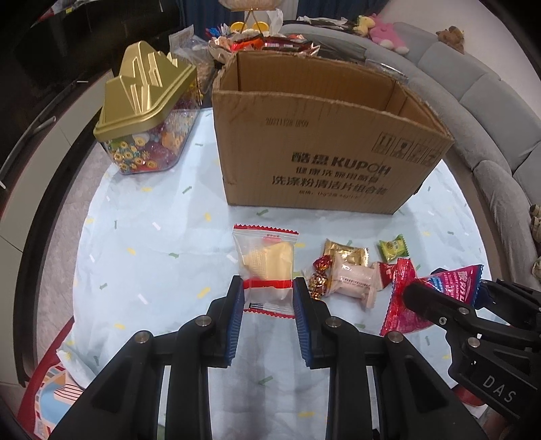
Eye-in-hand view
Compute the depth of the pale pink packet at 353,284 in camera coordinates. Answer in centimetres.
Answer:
19.3 cm.
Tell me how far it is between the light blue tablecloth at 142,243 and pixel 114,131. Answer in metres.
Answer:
0.159 m.
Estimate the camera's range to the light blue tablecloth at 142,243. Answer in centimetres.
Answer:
22.8 cm.
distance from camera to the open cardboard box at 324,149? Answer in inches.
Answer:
6.6 in.
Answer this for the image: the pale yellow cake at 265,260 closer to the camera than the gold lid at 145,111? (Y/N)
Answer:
Y.
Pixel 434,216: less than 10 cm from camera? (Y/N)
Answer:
N.
